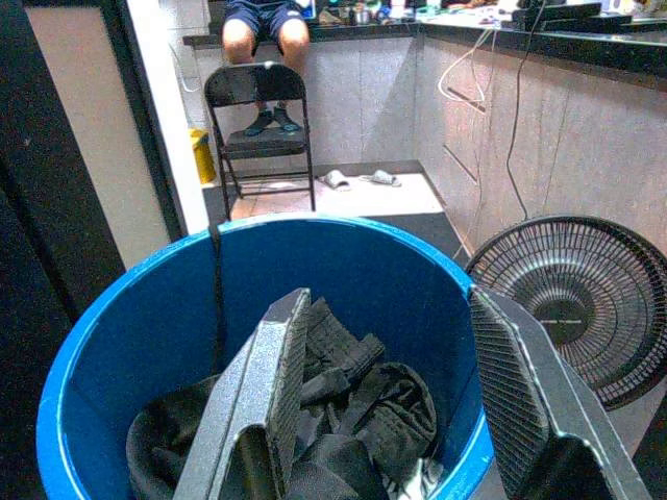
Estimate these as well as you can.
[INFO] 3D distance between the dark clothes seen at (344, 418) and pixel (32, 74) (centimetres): 39
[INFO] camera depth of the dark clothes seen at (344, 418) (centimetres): 38
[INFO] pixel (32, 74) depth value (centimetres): 35
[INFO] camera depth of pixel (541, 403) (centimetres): 7
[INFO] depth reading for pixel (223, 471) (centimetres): 6
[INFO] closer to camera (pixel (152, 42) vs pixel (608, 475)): pixel (608, 475)
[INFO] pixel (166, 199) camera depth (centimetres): 111
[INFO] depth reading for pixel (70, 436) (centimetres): 24
